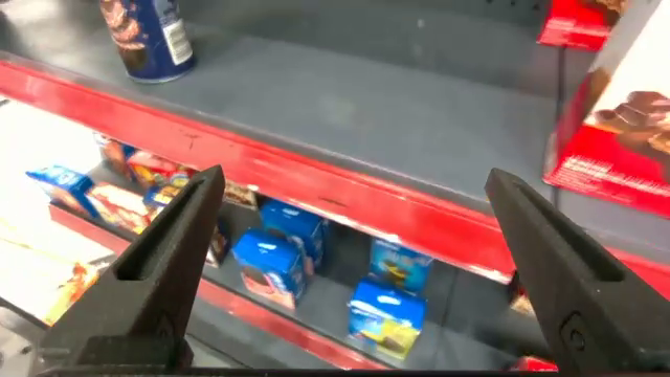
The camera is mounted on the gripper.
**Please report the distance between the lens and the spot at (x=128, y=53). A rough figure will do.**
Depth: 31 cm.

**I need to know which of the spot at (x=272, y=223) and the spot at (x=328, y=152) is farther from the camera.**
The spot at (x=272, y=223) is further.

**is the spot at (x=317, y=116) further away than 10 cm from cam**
yes

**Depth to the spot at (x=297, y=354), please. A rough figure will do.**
It's about 63 cm away.

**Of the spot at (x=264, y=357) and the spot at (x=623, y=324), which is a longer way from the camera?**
The spot at (x=264, y=357) is farther.

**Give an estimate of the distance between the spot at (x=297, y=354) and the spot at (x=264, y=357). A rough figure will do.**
I get 6 cm.

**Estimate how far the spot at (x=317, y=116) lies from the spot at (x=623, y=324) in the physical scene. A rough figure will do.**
I'd say 25 cm.

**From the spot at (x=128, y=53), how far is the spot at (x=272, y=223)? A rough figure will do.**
I get 34 cm.

